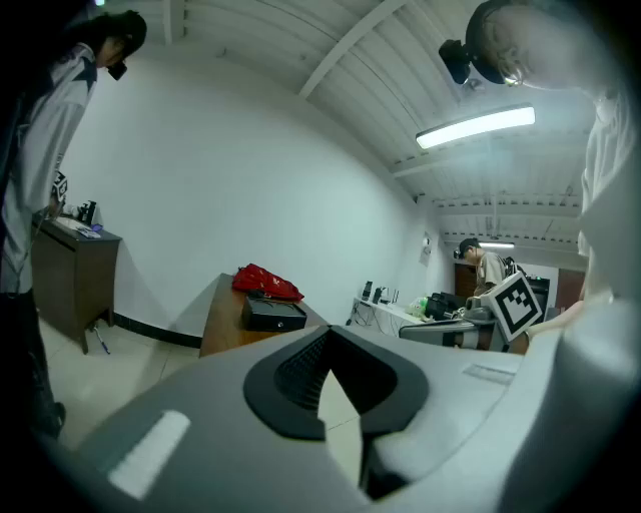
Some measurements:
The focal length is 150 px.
From the camera, how far is the table at (220,329)?
=> Approximately 1.4 ft.
How far does the camera sit from point (193,286)?
=> Looks like 3.2 ft.
How much more distant from the viewpoint is point (314,300) than point (238,205)?
=> 1.5 ft, approximately.
From where this photo was taken, how far away is point (344,117)?
=> It's roughly 5.0 ft from the lens.
I'd like to know the distance between point (386,170) and point (377,202).
=> It comes to 2.1 ft.
